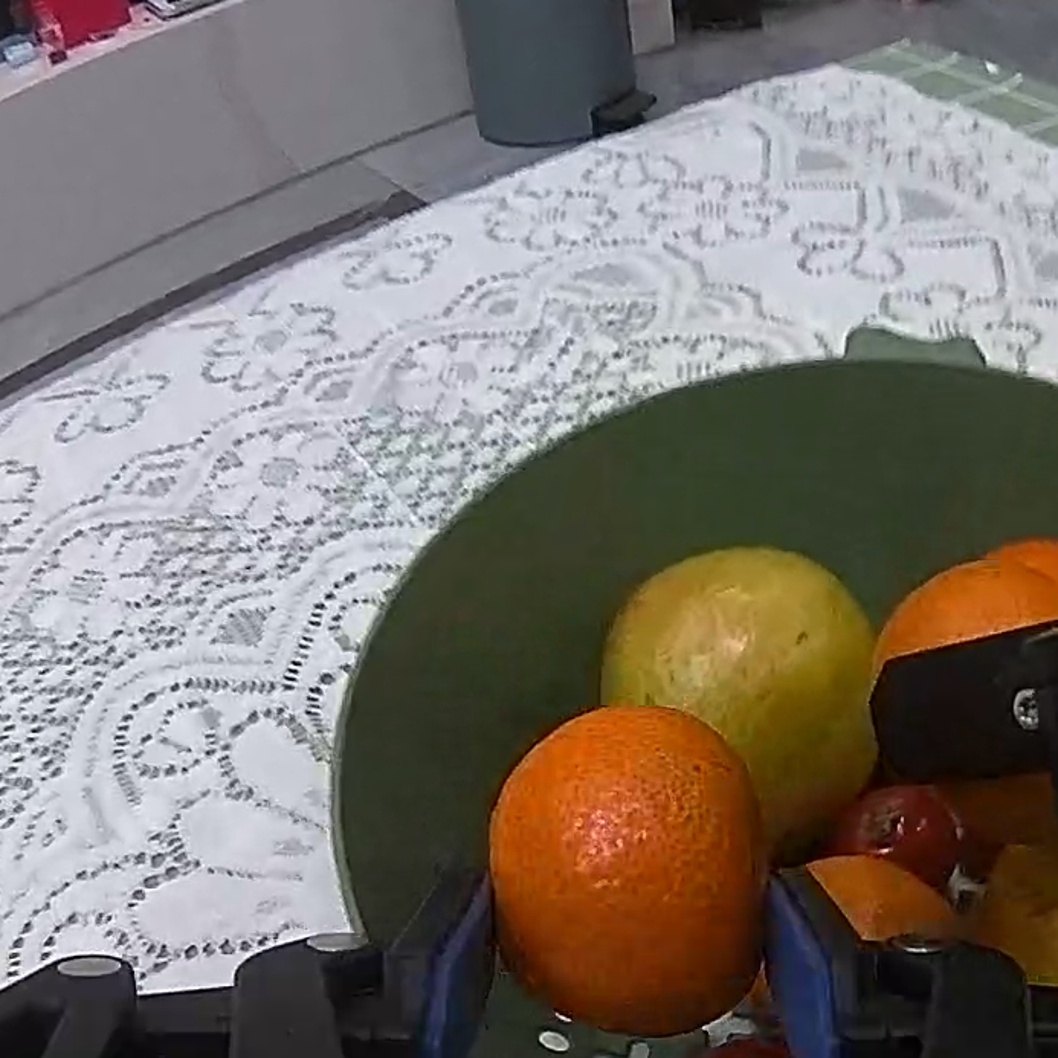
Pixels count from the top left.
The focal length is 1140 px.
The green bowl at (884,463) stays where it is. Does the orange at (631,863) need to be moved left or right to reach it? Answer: right
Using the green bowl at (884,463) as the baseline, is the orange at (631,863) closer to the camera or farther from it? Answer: closer
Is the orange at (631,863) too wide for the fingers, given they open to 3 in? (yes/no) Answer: No
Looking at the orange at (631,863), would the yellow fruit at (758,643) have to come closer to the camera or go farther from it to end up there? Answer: closer
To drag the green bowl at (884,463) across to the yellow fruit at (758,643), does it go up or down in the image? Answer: down
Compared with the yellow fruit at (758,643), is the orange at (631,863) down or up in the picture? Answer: down
